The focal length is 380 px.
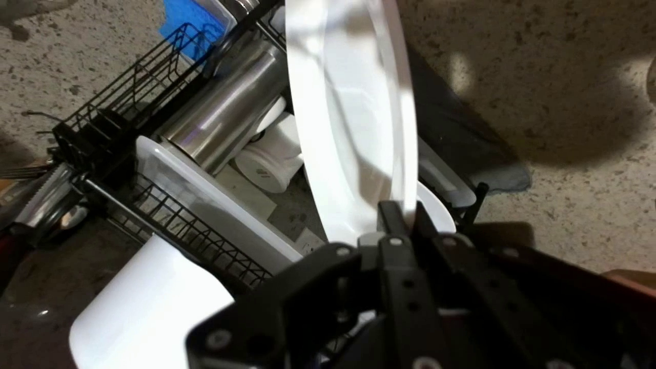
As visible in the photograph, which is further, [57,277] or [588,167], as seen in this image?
[57,277]

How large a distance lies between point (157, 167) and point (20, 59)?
36.2 centimetres

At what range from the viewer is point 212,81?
464 millimetres

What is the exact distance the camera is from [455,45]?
0.43 meters

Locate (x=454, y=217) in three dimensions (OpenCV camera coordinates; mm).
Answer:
(182, 47, 553)

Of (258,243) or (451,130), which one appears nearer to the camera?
(258,243)

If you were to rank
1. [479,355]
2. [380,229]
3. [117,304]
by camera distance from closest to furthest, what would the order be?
[479,355] → [380,229] → [117,304]

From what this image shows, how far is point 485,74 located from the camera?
17.08 inches

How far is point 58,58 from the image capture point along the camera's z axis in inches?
22.41

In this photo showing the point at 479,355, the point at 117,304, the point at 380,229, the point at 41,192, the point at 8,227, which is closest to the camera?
the point at 479,355

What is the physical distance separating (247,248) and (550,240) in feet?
1.56

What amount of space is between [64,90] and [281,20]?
0.36 meters

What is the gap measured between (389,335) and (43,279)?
59.2 cm

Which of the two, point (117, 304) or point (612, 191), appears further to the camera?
point (612, 191)

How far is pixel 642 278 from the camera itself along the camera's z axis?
0.55 metres

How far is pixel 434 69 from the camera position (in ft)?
1.52

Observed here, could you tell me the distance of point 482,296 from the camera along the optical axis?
0.303ft

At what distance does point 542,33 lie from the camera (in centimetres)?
36.8

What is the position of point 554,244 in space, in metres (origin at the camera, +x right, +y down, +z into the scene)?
(0.360, 0.096, 0.605)

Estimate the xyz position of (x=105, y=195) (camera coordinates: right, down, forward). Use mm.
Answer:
(-197, 9, 330)

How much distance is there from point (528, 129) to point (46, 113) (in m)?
0.66

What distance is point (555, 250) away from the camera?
61.4cm

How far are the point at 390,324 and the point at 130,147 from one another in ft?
1.35
